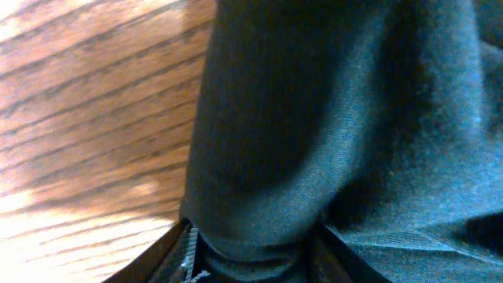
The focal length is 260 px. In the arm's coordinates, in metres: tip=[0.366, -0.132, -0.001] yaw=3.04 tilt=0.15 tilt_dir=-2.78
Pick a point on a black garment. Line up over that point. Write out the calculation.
Black garment: at (348, 132)
Spot straight below the gripper: (249, 232)
Error right in the picture: about 0.030 m
Error up in the picture: about 0.040 m
Picture right, in the arm's axes = (cos(yaw), sin(yaw)) = (cos(3.04), sin(3.04)) = (-0.995, 0.101)
Picture up, in the arm's axes = (-sin(yaw), cos(yaw)) = (-0.101, -0.995)
Move = error right * picture right + error up * picture up = 0.030 * (-0.995, 0.101) + 0.040 * (-0.101, -0.995) = (-0.034, -0.037) m
Target = tip + move = (0.366, -0.132) + (-0.034, -0.037) = (0.332, -0.169) m
Length of the move = sqrt((-0.034)^2 + (-0.037)^2) = 0.050 m
Lined up before the move (within 0.02 m)? 0.050 >= 0.02, so no
